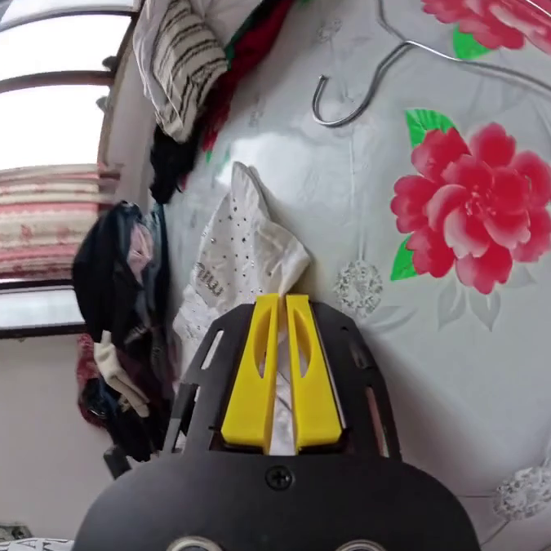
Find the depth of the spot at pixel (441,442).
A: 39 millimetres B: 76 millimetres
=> B
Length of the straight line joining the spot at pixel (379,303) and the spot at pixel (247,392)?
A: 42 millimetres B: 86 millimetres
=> B
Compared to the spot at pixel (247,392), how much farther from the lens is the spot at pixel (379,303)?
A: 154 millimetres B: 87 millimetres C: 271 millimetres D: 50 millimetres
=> D
